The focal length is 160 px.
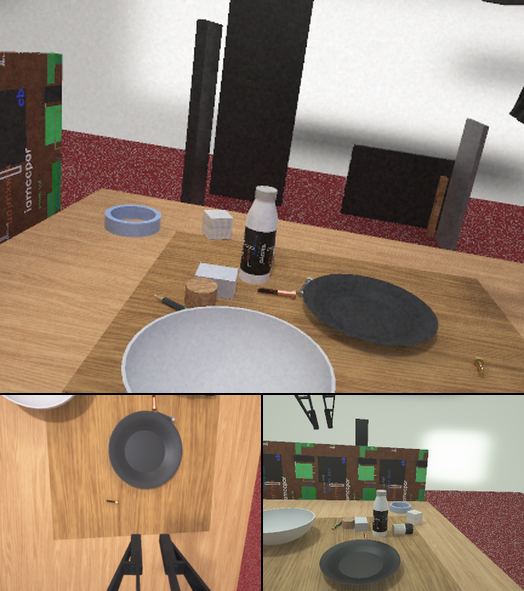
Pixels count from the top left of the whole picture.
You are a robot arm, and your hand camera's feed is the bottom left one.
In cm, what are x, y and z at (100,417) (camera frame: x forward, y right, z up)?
(36.2, -6.8, 17.3)

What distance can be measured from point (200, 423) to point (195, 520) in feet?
0.84

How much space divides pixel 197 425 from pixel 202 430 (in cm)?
1.7

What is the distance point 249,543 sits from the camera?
1.51 m

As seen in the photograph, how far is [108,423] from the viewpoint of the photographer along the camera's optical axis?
0.37m

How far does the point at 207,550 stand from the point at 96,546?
0.31m

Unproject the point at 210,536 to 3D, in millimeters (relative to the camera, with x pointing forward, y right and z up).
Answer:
(450, 229, -125)

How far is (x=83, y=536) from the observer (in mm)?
397

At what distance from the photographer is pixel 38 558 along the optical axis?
0.39 metres

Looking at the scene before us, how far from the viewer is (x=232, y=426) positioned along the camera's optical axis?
0.41 meters

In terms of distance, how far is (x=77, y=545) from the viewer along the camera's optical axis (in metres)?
0.40

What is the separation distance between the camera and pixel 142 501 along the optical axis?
0.41 m

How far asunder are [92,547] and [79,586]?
11.3 cm

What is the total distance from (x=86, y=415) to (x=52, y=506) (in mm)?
225

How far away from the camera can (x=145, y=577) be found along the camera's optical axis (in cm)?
43.9

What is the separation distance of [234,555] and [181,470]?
0.31 meters

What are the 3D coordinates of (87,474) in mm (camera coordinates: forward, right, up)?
(377, -102, 43)

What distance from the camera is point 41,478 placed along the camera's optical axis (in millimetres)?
365
